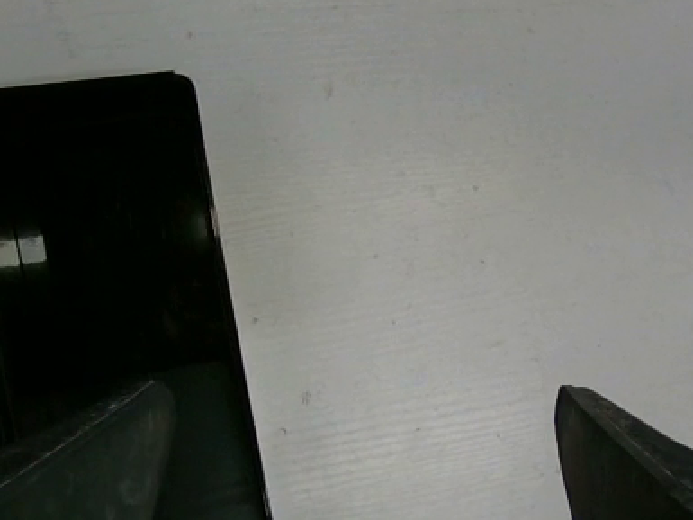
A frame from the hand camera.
Q: Measure the surface at (328, 130) to the surface at (589, 81), straight line. [cm]
A: 14.9
Q: the surface at (110, 470) or the surface at (107, 391) nearer to camera
A: surface at (110, 470)
Q: If you measured straight from the surface at (420, 180) to the surface at (233, 62) with a ruler, what would you get, in cm?
A: 10.7
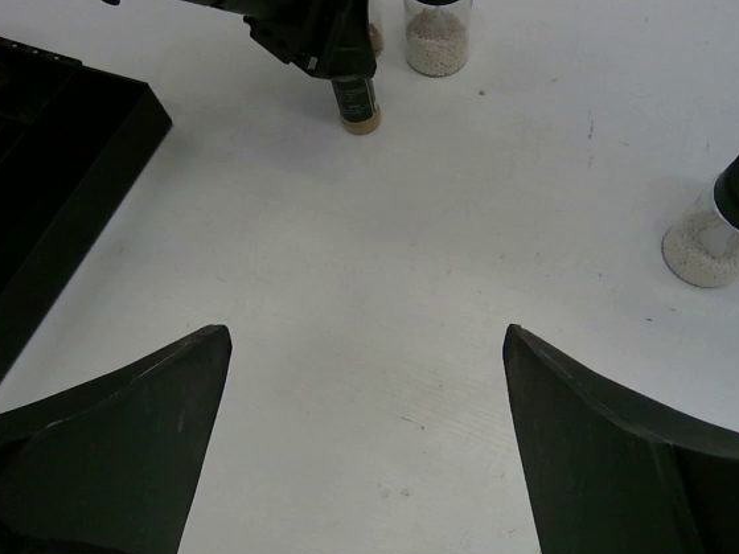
Q: Measure the surface at (602, 507) to the surface at (45, 448), straight line. [cm]
A: 8.4
Q: the surface at (139, 397) or the surface at (45, 448) nearer to camera
A: surface at (45, 448)
Q: If you measured straight from the surface at (703, 132) to the surface at (139, 397) with a ruler, what would you get, in cm?
A: 54.0
